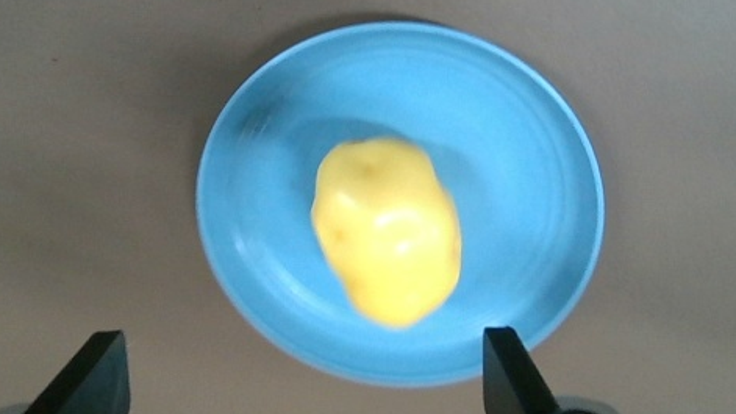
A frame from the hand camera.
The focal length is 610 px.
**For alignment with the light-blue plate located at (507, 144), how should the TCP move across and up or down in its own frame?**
8.9 centimeters right; 3.4 centimeters up.

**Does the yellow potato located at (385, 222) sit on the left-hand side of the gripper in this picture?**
no

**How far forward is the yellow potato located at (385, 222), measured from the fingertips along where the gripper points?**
8.9 centimeters forward.

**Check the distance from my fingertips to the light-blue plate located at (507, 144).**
approx 16.1 centimeters

